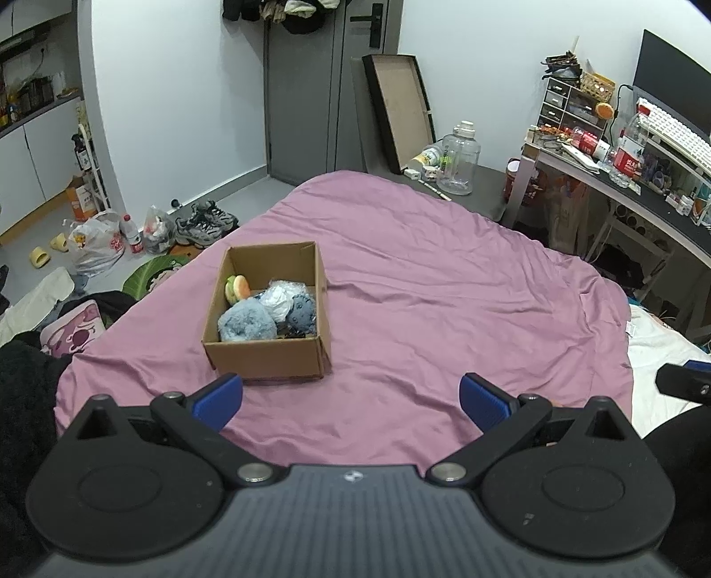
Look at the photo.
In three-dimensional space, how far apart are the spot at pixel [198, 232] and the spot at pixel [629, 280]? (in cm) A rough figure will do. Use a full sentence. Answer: The spot at pixel [198, 232] and the spot at pixel [629, 280] are 171 cm apart.
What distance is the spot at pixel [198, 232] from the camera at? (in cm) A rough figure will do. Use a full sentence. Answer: In this image, the depth of the spot at pixel [198, 232] is roughly 129 cm.
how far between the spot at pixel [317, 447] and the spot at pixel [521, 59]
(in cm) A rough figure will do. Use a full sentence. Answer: The estimated distance from the spot at pixel [521, 59] to the spot at pixel [317, 447] is 125 cm.
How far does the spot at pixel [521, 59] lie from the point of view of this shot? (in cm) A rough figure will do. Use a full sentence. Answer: From where the picture was taken, the spot at pixel [521, 59] is about 81 cm away.
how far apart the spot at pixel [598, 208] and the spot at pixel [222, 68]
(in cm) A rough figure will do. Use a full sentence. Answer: The vector from the spot at pixel [598, 208] to the spot at pixel [222, 68] has a length of 168 cm.
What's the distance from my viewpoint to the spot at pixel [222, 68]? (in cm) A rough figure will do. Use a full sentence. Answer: The camera sees the spot at pixel [222, 68] at a depth of 121 cm.
